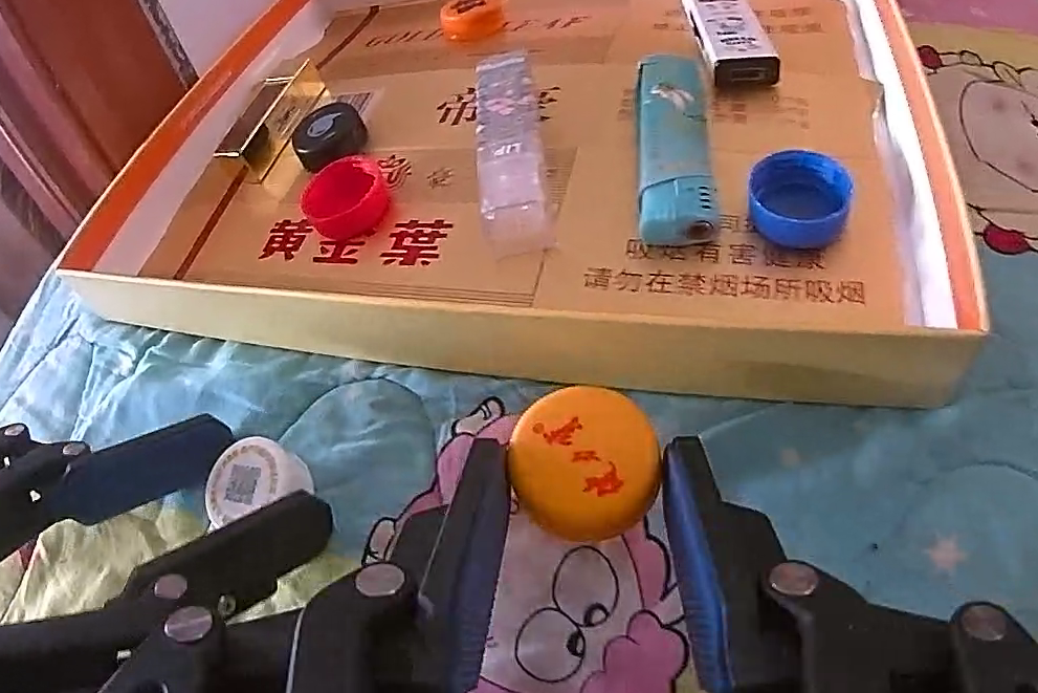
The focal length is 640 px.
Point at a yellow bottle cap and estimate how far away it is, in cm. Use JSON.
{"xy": [587, 476], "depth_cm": 11.6}
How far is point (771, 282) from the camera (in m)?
0.173
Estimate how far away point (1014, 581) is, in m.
0.112
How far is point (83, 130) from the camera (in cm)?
27.9
